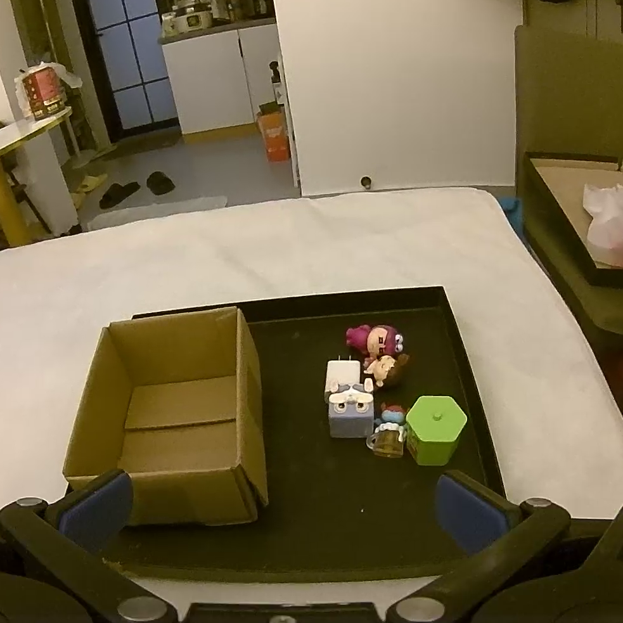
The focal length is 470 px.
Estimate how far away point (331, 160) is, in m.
1.624
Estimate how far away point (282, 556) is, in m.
0.359
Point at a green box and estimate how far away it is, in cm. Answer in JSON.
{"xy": [436, 423], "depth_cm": 38.3}
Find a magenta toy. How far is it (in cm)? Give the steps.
Pixel: (380, 340)
Endpoints: (353, 348), (400, 334)
Apparent span = √((400 − 353)² + (348 − 334)²) = 49 px
True span ≈ 5.3 cm
Depth = focal length × true span / apparent span = 470 × 5.3 / 49 = 50.8 cm
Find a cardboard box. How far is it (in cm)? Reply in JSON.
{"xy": [172, 394], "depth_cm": 49.7}
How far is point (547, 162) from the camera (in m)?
0.714
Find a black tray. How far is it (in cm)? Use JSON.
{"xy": [348, 514], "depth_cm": 38.0}
